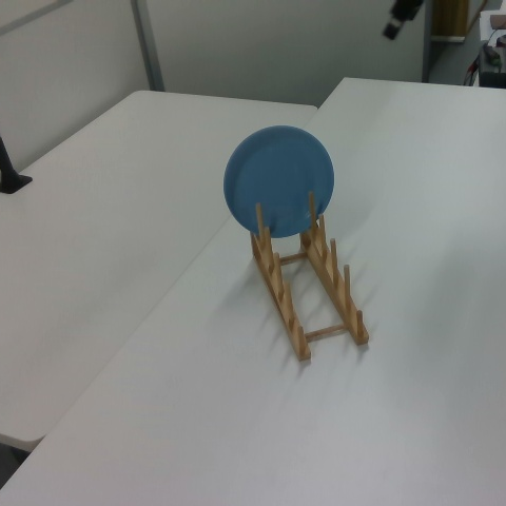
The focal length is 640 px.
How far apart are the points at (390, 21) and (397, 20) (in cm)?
1.2
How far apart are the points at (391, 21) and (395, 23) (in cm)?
0.8
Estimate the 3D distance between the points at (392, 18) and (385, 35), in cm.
3.4
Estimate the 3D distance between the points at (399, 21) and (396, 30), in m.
0.019
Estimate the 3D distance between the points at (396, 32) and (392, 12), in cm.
4.6
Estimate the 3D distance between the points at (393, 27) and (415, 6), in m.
0.044
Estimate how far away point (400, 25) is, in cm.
99.4
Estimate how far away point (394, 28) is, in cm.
99.3
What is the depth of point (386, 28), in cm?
100.7
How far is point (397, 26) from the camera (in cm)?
99.2
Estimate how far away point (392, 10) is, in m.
0.959
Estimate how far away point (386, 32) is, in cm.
100.3
